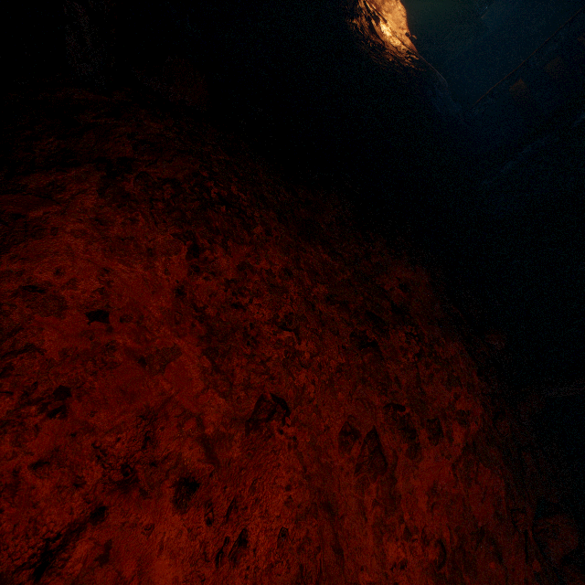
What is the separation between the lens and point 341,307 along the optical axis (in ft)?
6.51

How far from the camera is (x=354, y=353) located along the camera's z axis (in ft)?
6.21

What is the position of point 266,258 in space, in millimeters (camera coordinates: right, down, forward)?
(-155, -204, 1743)

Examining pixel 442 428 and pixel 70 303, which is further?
pixel 442 428

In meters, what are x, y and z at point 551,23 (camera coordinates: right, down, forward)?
(5.75, -5.97, 6.49)

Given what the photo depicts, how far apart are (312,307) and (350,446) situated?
83 centimetres

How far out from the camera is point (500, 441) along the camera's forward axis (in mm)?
2264

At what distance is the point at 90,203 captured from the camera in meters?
1.35

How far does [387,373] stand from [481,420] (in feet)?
3.00

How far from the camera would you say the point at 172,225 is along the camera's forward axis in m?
1.47

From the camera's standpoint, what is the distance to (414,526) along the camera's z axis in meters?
1.67

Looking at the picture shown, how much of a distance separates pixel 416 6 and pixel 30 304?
35.0ft

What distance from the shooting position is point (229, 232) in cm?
167

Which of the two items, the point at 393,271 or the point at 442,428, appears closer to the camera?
the point at 442,428

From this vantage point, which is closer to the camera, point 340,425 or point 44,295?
point 44,295

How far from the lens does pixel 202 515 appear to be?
120 cm

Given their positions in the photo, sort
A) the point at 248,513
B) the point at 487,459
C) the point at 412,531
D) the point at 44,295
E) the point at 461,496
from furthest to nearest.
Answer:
the point at 487,459 → the point at 461,496 → the point at 412,531 → the point at 248,513 → the point at 44,295

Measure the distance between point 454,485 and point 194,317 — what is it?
1.94m

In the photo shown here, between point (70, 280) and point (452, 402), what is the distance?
7.80 feet

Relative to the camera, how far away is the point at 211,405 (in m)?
1.34

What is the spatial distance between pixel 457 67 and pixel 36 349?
37.1 ft

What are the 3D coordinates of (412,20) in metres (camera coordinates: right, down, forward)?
(2.99, -6.77, 7.28)

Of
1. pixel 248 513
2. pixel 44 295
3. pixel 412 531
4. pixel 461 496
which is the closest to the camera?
pixel 44 295
